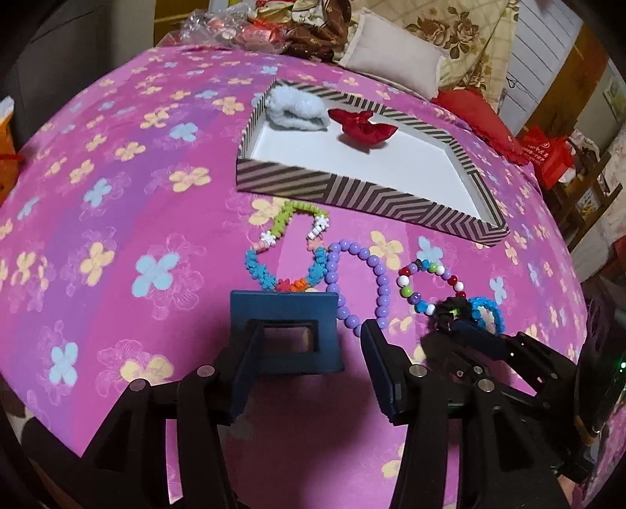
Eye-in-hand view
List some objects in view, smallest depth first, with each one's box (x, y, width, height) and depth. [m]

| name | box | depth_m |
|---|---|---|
| multicolored bead bracelet | [325, 239, 66, 98] | 0.162 |
| colorful flower bead necklace | [245, 201, 84, 91] | 0.167 |
| multicolored bead bracelet | [245, 247, 82, 45] | 0.167 |
| multicolored bead bracelet | [252, 200, 77, 53] | 0.180 |
| multicolored bead bracelet | [396, 259, 70, 57] | 0.182 |
| red bow | [328, 108, 70, 38] | 0.266 |
| red pillow | [432, 88, 96, 77] | 0.599 |

